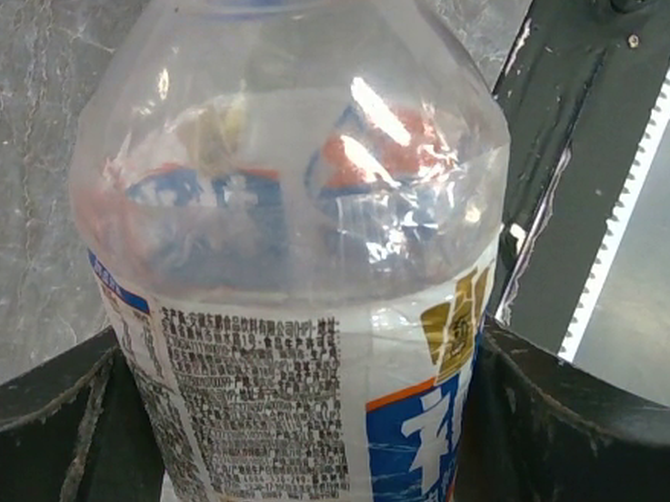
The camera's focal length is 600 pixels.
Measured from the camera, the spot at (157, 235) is 7.3 cm away.
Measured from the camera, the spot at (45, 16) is 33.1 cm away.
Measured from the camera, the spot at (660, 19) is 42.6 cm away.
